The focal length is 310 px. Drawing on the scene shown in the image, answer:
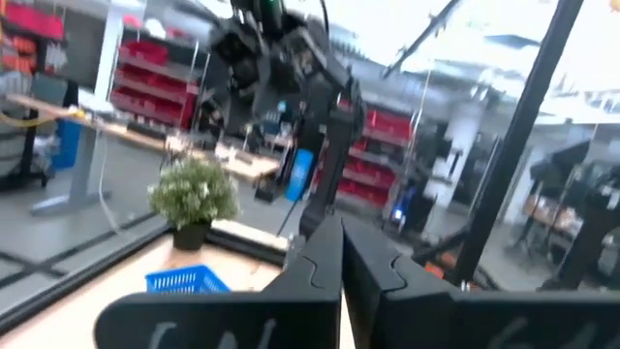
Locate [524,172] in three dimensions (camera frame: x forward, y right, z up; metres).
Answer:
(4.446, 3.033, 0.075)

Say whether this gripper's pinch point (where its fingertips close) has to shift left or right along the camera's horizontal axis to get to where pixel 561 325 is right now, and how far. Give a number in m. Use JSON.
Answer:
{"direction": "right", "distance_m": 0.018}

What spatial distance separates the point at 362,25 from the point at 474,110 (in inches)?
77.12

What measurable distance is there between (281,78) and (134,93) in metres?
5.714

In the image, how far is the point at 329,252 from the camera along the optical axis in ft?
0.251

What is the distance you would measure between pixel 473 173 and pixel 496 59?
1567 mm

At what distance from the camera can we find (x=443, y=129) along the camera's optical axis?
4.475 metres

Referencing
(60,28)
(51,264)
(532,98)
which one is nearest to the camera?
(532,98)

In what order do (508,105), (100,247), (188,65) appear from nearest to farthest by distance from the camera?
(100,247) → (508,105) → (188,65)

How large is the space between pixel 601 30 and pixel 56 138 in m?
5.977

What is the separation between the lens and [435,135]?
450.9 centimetres

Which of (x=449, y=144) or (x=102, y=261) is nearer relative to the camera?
(x=102, y=261)

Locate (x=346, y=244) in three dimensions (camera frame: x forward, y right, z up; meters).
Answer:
(0.085, 0.009, -0.018)

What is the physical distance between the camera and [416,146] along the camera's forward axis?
4.581 meters

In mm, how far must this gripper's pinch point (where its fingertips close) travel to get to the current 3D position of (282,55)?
324

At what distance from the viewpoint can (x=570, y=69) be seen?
3.859m

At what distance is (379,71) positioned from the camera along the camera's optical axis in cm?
458.1

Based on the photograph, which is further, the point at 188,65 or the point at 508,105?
the point at 188,65

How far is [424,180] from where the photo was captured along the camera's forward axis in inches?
171.77

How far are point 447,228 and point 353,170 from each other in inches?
61.49

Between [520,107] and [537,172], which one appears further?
[537,172]

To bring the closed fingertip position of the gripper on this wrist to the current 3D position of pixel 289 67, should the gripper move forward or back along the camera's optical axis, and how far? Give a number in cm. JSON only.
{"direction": "forward", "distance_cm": 28.0}

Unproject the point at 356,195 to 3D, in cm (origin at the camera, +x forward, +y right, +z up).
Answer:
(476.2, 67.3, -27.3)

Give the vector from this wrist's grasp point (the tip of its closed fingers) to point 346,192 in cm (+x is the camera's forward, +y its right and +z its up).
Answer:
(469.8, 50.7, -21.2)

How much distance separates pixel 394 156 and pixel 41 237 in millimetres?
3978

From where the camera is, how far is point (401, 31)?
430.8cm

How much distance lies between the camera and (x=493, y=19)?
13.094 ft
